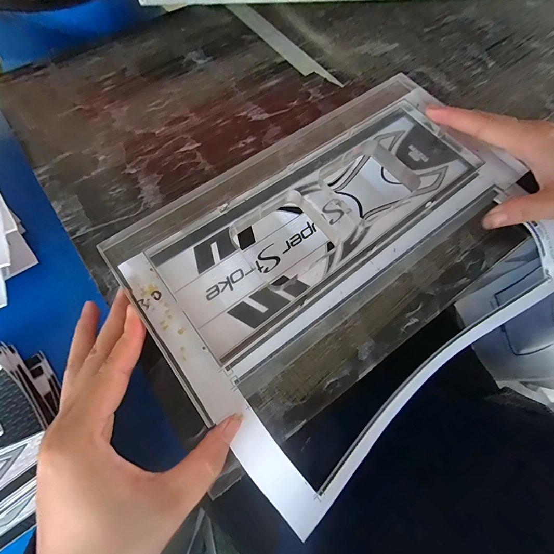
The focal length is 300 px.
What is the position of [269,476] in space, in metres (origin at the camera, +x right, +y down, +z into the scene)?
(-0.005, 0.127, 0.192)

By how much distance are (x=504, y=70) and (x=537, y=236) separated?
210 mm

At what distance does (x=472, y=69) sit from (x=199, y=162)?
0.323 meters

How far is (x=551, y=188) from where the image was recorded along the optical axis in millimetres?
234

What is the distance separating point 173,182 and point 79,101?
0.146 metres

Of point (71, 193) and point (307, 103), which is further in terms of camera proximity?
point (307, 103)

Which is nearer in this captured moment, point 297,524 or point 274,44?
point 297,524

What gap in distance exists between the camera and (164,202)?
26.1 centimetres

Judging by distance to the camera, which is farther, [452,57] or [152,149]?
[452,57]

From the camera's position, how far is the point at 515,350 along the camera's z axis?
471 mm

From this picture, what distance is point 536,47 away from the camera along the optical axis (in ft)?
1.168

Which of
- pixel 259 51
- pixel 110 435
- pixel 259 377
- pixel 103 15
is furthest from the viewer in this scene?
pixel 103 15

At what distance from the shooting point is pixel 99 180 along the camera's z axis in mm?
269

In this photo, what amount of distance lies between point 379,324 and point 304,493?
0.127m

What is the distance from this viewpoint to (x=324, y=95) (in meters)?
0.318

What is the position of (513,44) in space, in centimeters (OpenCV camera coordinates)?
(28.7, -28.2, 36.8)

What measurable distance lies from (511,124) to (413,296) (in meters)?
0.162

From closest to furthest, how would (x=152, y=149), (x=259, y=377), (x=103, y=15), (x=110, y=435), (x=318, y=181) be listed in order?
(x=110, y=435)
(x=259, y=377)
(x=318, y=181)
(x=152, y=149)
(x=103, y=15)

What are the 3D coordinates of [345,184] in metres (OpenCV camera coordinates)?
(0.062, -0.084, 0.273)

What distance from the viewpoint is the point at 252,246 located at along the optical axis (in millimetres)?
247

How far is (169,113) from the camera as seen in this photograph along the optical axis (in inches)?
11.90

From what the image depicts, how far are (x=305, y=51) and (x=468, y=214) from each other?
259 mm

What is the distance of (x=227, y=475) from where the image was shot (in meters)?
0.189
